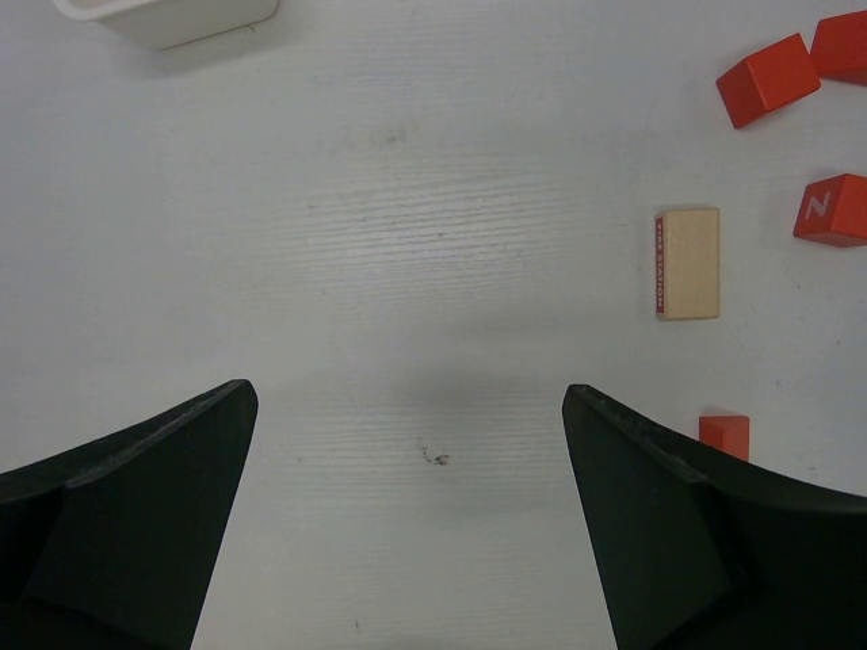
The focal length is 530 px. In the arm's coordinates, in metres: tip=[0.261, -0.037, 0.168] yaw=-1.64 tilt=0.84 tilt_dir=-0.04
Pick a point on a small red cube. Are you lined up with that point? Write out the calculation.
Small red cube: pixel (778, 75)
Spot straight below the gripper: (427, 350)
Gap right in the picture ~ 0.174 m
Gap up in the picture ~ 0.141 m
Picture right, in the arm's axes = (cos(yaw), sin(yaw)) = (cos(-1.64), sin(-1.64)) = (-0.069, -0.998)
Picture up, in the arm's axes = (-sin(yaw), cos(yaw)) = (0.998, -0.069)
Move = gap right * picture right + gap up * picture up = 0.174 * (-0.069, -0.998) + 0.141 * (0.998, -0.069) = (0.129, -0.183) m
New position = tip + move = (0.261, -0.037) + (0.129, -0.183) = (0.390, -0.220) m
Distance to move = sqrt(0.129**2 + (-0.183)**2) = 0.224 m
Lined up (within 0.02 m)? 0.224 >= 0.02, so no
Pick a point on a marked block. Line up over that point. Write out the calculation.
Marked block: pixel (687, 233)
Spot straight below the gripper: (427, 350)
Gap right in the picture ~ 0.140 m
Gap up in the picture ~ 0.066 m
Picture right, in the arm's axes = (cos(yaw), sin(yaw)) = (cos(-1.64), sin(-1.64)) = (-0.069, -0.998)
Picture up, in the arm's axes = (-sin(yaw), cos(yaw)) = (0.998, -0.069)
Move = gap right * picture right + gap up * picture up = 0.140 * (-0.069, -0.998) + 0.066 * (0.998, -0.069) = (0.056, -0.144) m
New position = tip + move = (0.261, -0.037) + (0.056, -0.144) = (0.317, -0.181) m
Distance to move = sqrt(0.056**2 + (-0.144)**2) = 0.155 m
Lined up before moving (within 0.02 m)? 0.155 >= 0.02, so no
